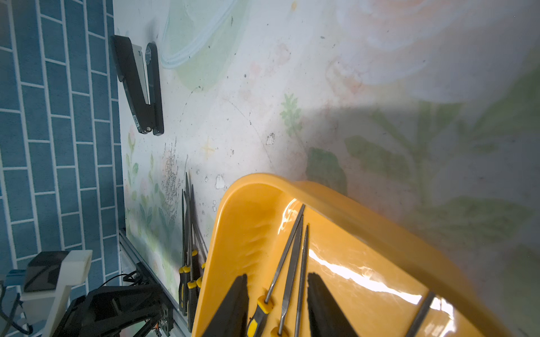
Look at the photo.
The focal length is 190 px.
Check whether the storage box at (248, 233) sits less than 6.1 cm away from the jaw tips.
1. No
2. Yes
1
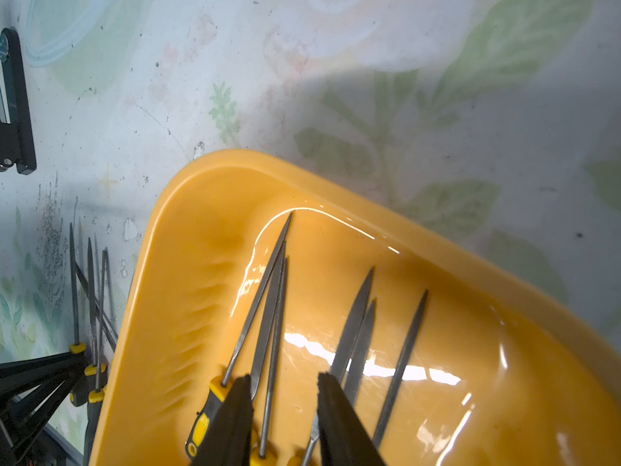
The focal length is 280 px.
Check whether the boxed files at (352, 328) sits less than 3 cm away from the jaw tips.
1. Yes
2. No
2
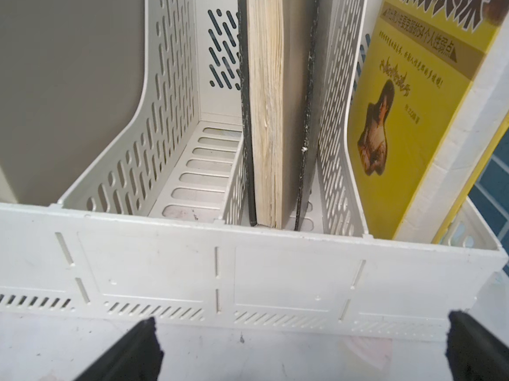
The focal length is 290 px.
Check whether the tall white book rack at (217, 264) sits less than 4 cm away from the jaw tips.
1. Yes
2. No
2
